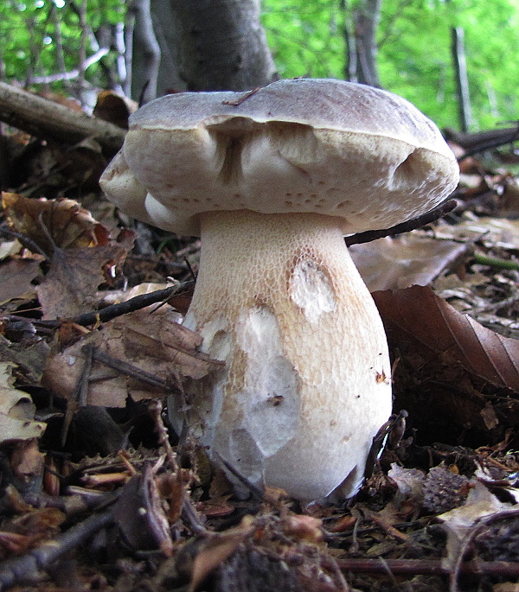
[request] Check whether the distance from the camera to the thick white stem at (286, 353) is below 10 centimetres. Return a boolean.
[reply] False
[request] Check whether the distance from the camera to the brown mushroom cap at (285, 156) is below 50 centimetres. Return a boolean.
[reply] True
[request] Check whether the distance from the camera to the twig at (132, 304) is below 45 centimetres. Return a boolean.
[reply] True
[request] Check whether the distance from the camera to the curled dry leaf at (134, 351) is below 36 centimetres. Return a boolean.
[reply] True
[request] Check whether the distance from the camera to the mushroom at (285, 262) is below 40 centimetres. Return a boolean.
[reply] True
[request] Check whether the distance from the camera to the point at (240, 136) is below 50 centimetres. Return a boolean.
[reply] True
